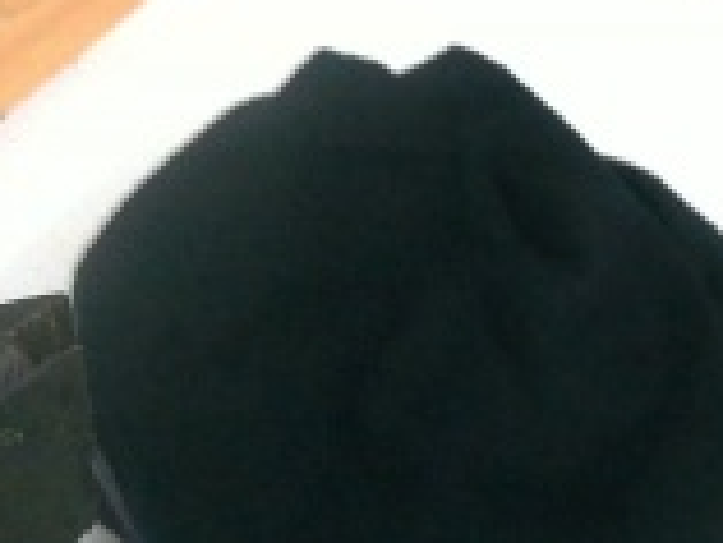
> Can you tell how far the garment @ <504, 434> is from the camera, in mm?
Close to 240 mm.
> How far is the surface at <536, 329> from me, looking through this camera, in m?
The depth is 0.255 m.
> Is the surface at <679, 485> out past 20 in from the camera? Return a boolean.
False
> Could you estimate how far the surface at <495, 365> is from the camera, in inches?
9.9 in.
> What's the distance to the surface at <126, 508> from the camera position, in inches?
Somewhere near 10.6 in.
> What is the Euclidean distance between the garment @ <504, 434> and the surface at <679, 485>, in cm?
approx 4.4 cm
